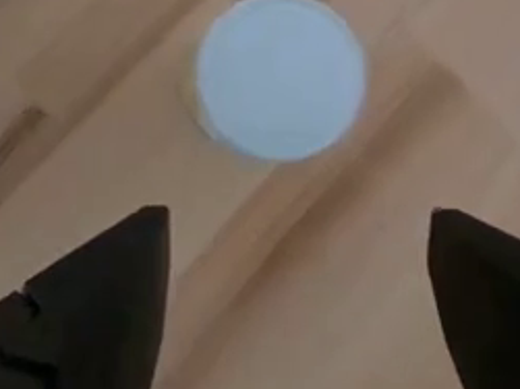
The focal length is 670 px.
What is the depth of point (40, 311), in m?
0.07
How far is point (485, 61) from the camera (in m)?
0.18
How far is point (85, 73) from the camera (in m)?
0.16
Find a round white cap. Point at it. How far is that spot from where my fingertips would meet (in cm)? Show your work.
Where the fingertips would meet: at (310, 244), depth ≈ 11.0 cm
Round white cap: at (280, 61), depth ≈ 10.6 cm
Forward = object depth - fingertip depth = 10.6 - 11.0 = -0.4 cm
Right of the fingertips ≈ -0.5 cm
Down from the fingertips ≈ -2.9 cm
Total distance = √(forward² + right² + down²) = √((-0.4)² + (-0.5)² + (-2.9)²) = 3.0 cm
